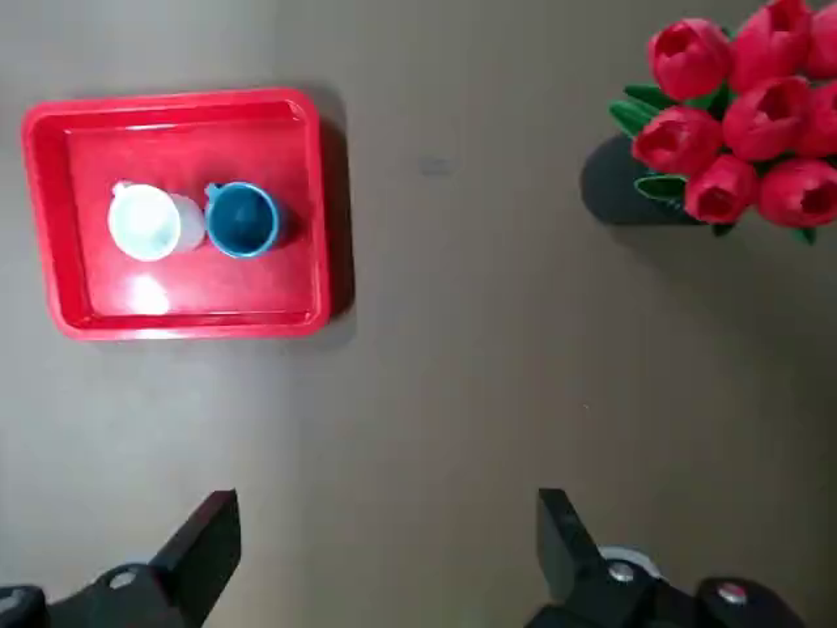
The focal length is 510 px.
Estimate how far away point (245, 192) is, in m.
0.530
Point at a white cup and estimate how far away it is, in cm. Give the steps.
Location: (154, 223)
Edge pixels: (150, 261), (162, 190)
Size in pixels = √((162 − 150)² + (261 − 190)²) = 72 px
Physical size ≈ 7.5 cm
Distance = focal length × physical size / size in pixels = 510 × 7.5 / 72 = 53.1 cm
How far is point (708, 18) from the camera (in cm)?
51.5
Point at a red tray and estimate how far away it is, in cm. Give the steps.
Location: (185, 143)
Edge pixels: (37, 226), (324, 209)
Size in pixels = √((324 − 37)² + (226 − 209)²) = 288 px
Physical size ≈ 33.1 cm
Distance = focal length × physical size / size in pixels = 510 × 33.1 / 288 = 58.6 cm
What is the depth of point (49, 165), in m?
0.566
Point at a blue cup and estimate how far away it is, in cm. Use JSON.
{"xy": [242, 215], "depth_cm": 56.0}
